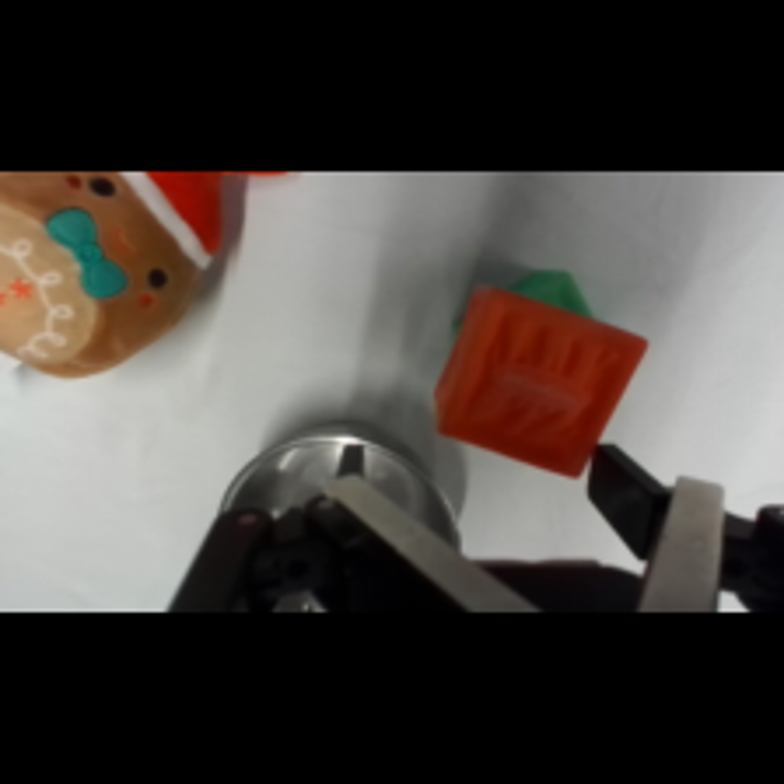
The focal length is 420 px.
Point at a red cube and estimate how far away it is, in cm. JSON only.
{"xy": [540, 383], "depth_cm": 14.9}
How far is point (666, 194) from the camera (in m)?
0.219
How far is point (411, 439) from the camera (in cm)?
26.2
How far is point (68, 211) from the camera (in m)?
0.165
